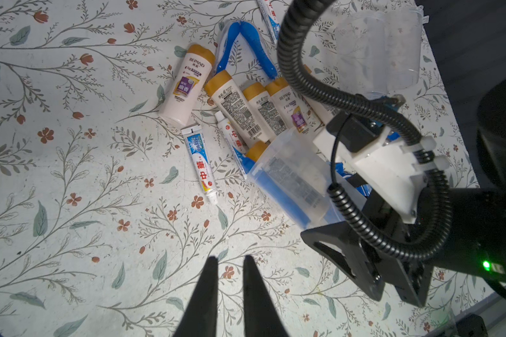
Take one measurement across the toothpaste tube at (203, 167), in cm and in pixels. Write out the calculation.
Actual size ~ 10.8 cm
Endpoints: (190, 126), (216, 204)
Size in the image = sqrt((216 - 190)**2 + (204 - 126)**2) = 82 px
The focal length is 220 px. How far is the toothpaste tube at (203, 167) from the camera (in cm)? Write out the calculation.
Depth = focal length * actual size / size in the image = 220 * 10.8 / 82 = 29.0 cm
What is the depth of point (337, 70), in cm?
43.1
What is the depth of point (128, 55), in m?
0.306
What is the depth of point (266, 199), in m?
0.325
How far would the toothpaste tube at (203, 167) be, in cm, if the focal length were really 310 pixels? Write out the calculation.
Depth = focal length * actual size / size in the image = 310 * 10.8 / 82 = 40.8 cm
